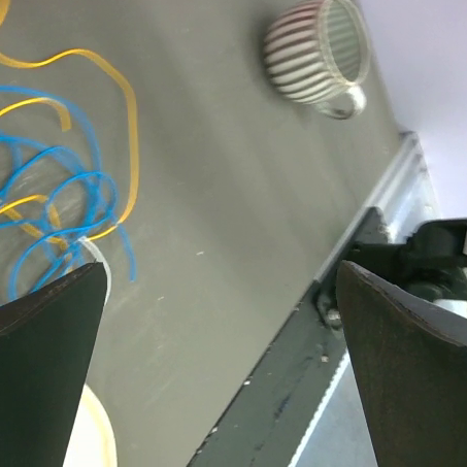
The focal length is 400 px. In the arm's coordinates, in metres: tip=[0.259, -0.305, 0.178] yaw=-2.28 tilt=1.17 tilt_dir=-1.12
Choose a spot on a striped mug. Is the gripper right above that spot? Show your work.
Striped mug: pixel (317, 48)
Where the gripper would land: (53, 273)
Offset right in the image: about 0.202 m
Offset up in the image: about 0.209 m
Image right, in the arm's axes = (cos(yaw), sin(yaw)) = (cos(-2.28), sin(-2.28)) = (-0.651, -0.759)
Image up, in the arm's axes = (-sin(yaw), cos(yaw)) = (0.759, -0.651)
Move = offset right * image right + offset up * image up = 0.202 * (-0.651, -0.759) + 0.209 * (0.759, -0.651) = (0.027, -0.289) m
Goal = tip + move = (0.259, -0.305) + (0.027, -0.289) = (0.286, -0.594) m
Distance to move = sqrt(0.027^2 + (-0.289)^2) = 0.290 m
Lined up (within 0.02 m)? 0.290 >= 0.02, so no
